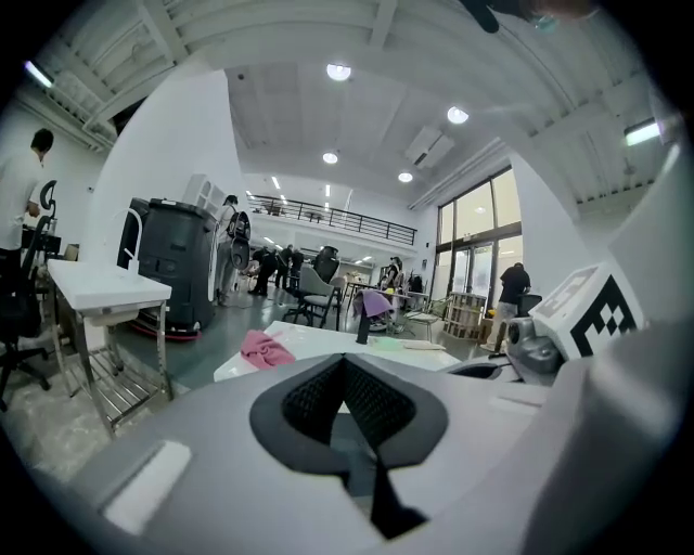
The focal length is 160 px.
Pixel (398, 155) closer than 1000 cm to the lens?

Yes

